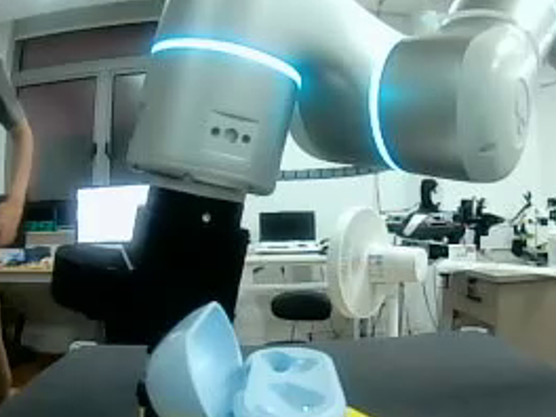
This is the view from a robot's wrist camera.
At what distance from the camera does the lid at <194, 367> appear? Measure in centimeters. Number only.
9.3
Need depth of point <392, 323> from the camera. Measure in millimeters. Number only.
1245
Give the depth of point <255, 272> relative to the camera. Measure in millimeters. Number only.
2349
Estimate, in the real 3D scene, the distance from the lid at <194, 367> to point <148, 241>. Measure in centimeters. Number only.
16.3
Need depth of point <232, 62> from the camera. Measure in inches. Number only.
9.1
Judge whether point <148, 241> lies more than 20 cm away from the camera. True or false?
true
